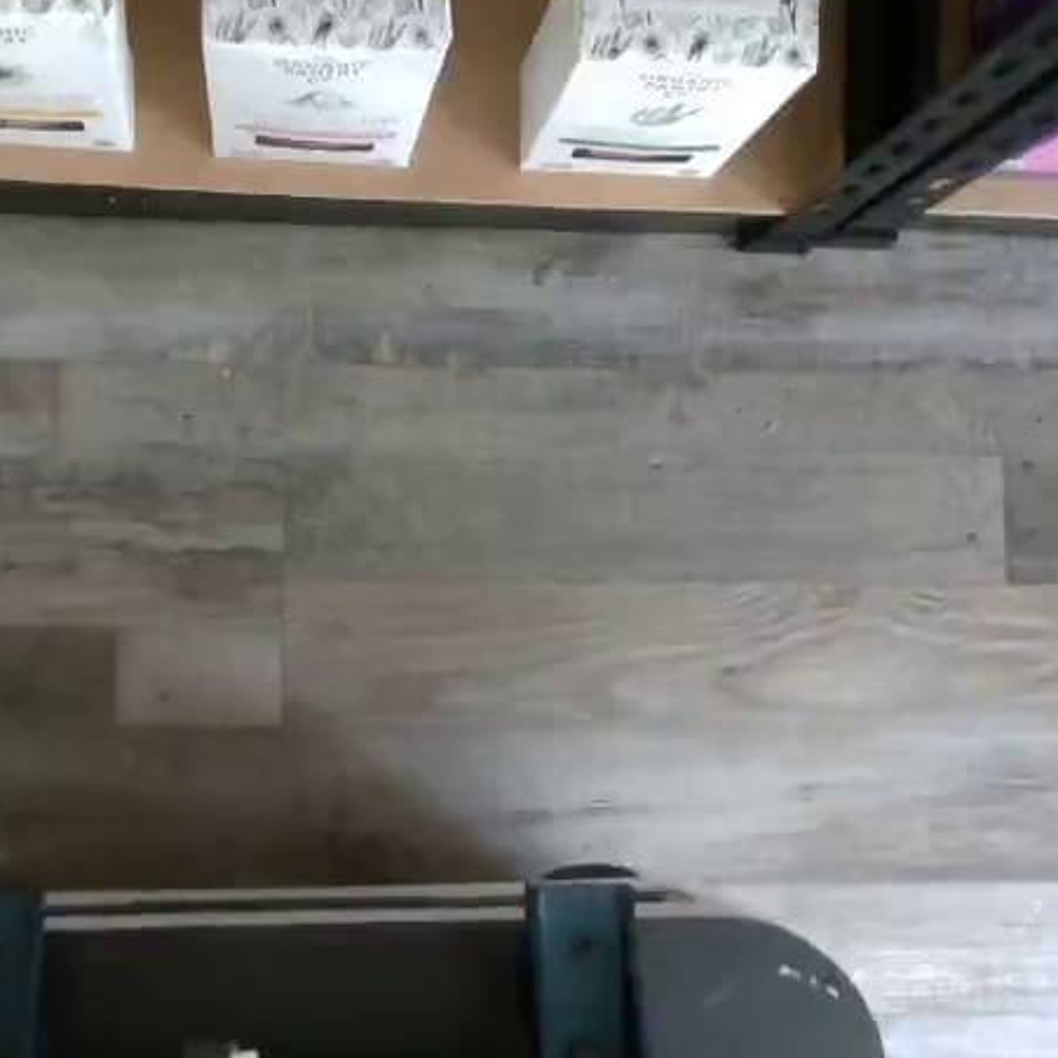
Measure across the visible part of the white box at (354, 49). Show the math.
True span ~ 12.0 cm
Endpoints: (205, 49), (446, 49)
Apparent span = 446 - 205 = 241 px
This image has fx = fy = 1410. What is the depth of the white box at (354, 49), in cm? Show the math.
Depth = focal length * true span / apparent span = 1410 * 12.0 / 241 = 70.2 cm
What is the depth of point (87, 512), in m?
0.927
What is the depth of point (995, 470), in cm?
98.1
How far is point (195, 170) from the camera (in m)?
0.881
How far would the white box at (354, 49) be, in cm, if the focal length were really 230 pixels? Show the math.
Depth = focal length * true span / apparent span = 230 * 12.0 / 241 = 11.5 cm
